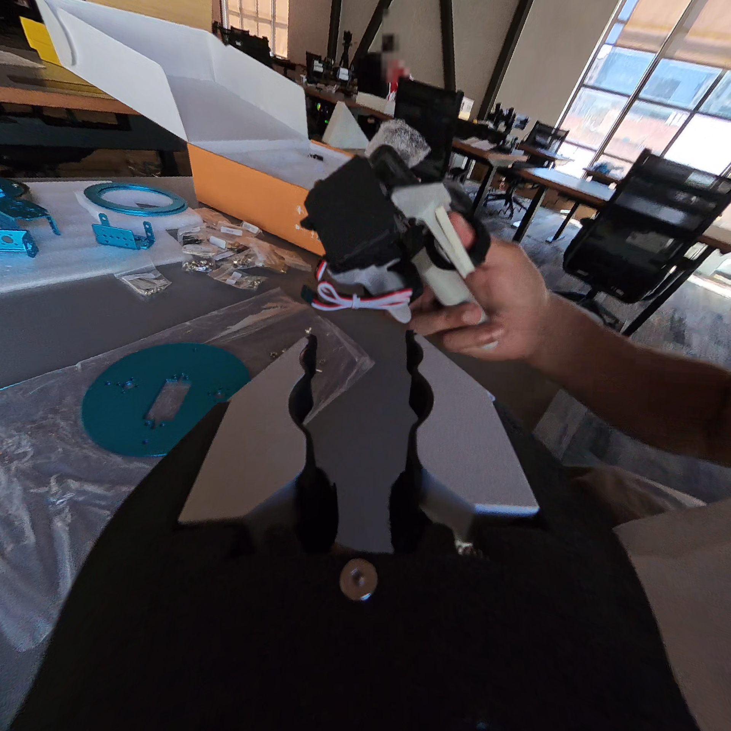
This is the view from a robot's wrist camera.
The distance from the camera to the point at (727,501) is 24.0 cm.
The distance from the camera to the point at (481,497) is 6.6 cm.
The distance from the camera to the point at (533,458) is 7.5 cm.
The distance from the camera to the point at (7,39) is 218.4 cm.
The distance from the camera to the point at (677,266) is 173.7 cm.
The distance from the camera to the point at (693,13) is 347.4 cm.
